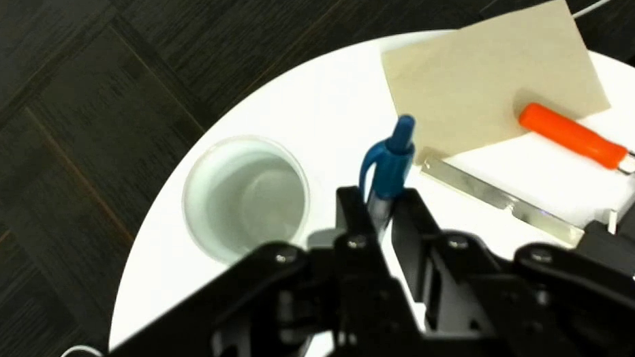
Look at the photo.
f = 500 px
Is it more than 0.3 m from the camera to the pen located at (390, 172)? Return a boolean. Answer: False
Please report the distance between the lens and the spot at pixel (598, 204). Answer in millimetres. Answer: ~414 mm.
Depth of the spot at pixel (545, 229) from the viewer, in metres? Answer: ~0.407 m.
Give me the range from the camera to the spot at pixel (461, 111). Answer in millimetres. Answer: ~434 mm.
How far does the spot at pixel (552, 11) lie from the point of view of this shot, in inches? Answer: ~17.0 in.
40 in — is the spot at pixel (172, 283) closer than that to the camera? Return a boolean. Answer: True
